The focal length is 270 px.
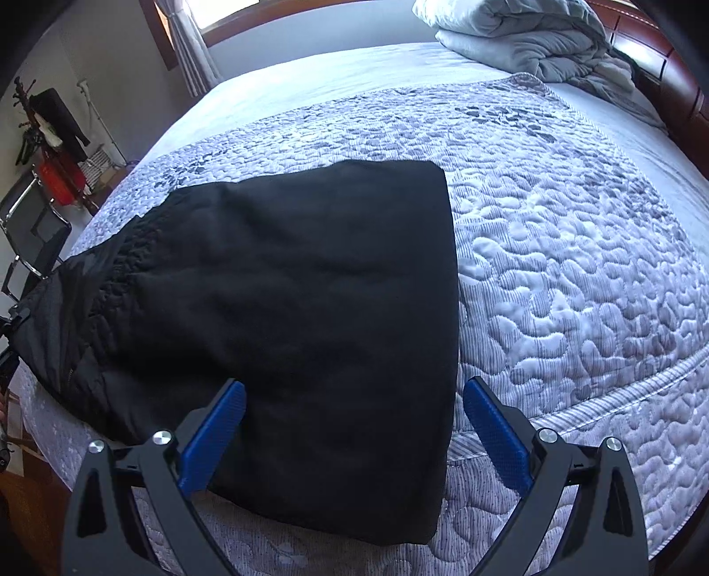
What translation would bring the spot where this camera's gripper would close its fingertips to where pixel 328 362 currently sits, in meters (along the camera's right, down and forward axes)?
(-0.013, -0.009, -0.007)

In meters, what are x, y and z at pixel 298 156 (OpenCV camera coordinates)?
(-0.078, -0.200, 0.332)

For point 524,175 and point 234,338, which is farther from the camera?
point 524,175

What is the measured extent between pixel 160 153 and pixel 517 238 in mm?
942

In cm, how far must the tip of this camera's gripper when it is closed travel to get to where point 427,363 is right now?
3.5

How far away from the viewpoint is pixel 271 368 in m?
0.125

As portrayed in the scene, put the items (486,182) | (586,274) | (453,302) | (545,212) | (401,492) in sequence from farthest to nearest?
1. (486,182)
2. (545,212)
3. (586,274)
4. (453,302)
5. (401,492)

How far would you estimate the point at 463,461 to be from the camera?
0.129 metres

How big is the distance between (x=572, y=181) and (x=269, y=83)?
3.502ft

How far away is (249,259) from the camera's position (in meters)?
0.149

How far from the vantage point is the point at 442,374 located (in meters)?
0.114

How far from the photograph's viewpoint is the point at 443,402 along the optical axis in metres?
0.110

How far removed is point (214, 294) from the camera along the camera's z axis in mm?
141

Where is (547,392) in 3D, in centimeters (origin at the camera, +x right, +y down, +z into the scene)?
(12.3, 5.8, 13.5)

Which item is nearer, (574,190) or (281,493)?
(281,493)

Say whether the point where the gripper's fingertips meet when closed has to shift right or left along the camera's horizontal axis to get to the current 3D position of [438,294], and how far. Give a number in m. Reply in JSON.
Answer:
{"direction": "right", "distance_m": 0.039}

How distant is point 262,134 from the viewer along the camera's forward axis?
44.5 cm

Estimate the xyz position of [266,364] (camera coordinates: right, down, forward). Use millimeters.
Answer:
(-43, 31, 126)

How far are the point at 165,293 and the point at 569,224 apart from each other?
1.065 feet

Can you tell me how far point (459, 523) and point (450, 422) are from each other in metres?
0.076

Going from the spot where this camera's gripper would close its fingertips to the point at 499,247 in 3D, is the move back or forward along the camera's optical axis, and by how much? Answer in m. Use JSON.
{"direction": "forward", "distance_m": 0.055}

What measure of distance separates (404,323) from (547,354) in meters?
0.109

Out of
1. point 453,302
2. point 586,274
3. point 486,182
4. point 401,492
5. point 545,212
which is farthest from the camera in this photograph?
point 486,182

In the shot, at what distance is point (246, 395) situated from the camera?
0.123 metres

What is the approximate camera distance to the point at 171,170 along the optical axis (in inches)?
17.78

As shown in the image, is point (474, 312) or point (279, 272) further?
point (474, 312)

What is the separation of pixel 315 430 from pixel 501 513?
12.3 centimetres
